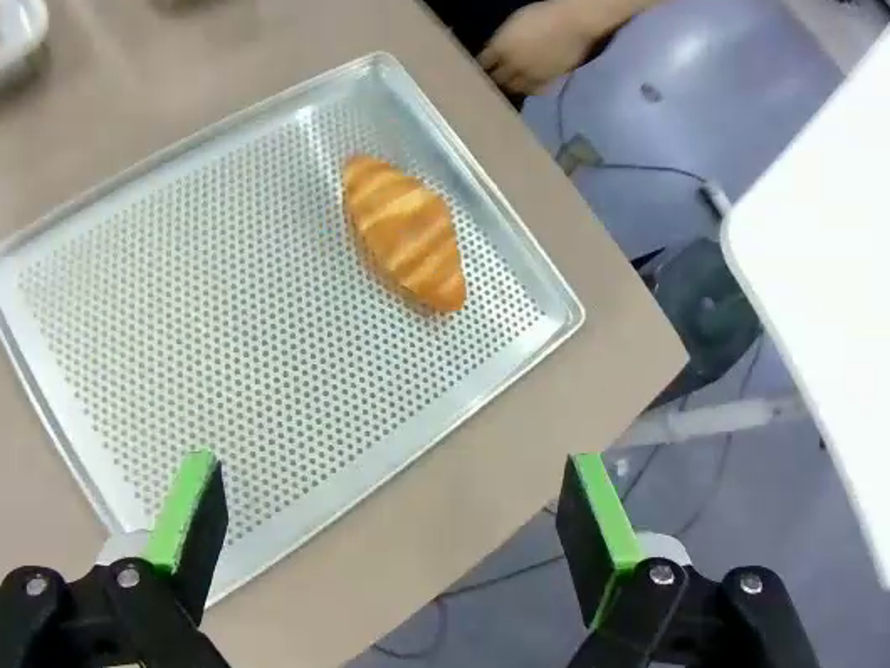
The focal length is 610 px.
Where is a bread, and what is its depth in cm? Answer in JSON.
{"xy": [402, 220], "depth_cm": 44.3}
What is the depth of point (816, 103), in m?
2.22
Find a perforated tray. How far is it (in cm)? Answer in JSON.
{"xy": [197, 304], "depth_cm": 43.6}
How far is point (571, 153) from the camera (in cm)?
170.2
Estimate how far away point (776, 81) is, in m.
2.15
